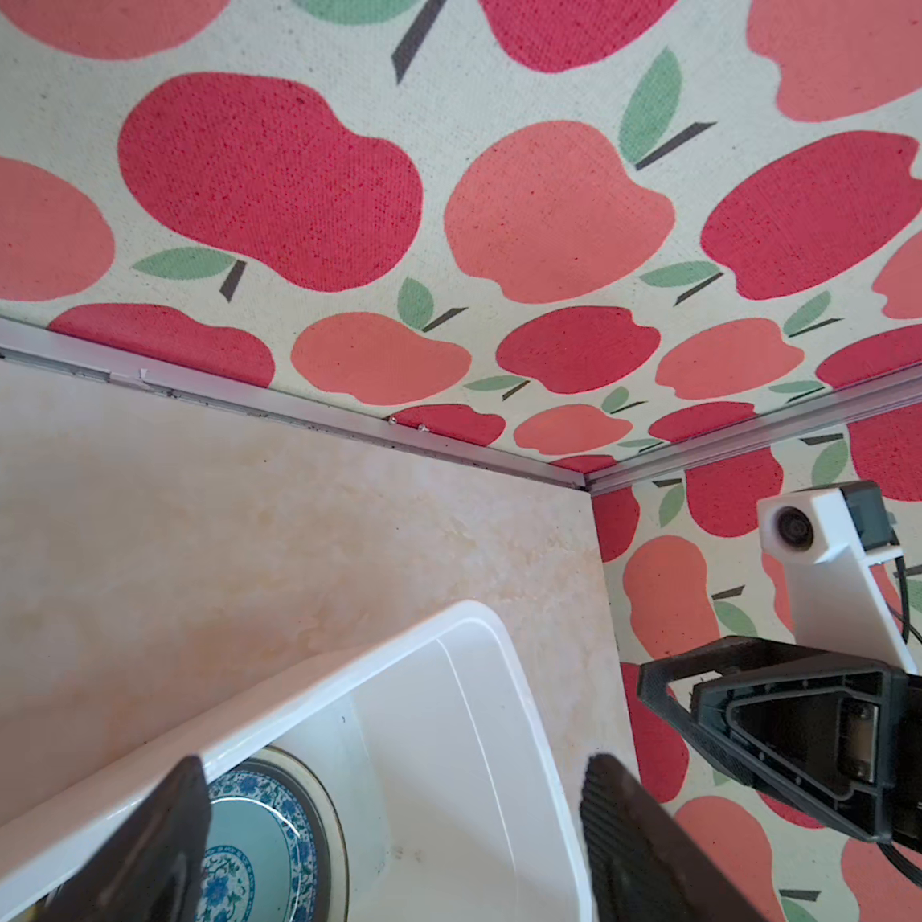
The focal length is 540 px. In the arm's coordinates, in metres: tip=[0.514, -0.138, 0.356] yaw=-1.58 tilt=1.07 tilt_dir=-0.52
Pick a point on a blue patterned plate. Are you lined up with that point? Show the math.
Blue patterned plate: pixel (257, 860)
Where the gripper would land, going straight down: (34, 737)
Gap right in the image ≈ 0.131 m
Gap up in the image ≈ -0.069 m
Image right, in the arm's axes = (cos(yaw), sin(yaw)) = (cos(-1.58), sin(-1.58)) = (-0.009, -1.000)
Image up, in the arm's axes = (-sin(yaw), cos(yaw)) = (1.000, -0.009)
Move = gap right × image right + gap up × image up = 0.131 × (-0.009, -1.000) + (-0.069) × (1.000, -0.009) = (-0.070, -0.130) m
Target = tip + move = (0.514, -0.138) + (-0.070, -0.130) = (0.444, -0.268) m
Length of the move = √((-0.070)² + (-0.130)²) = 0.148 m
Lined up (within 0.02 m)? 0.148 ≥ 0.02, so no
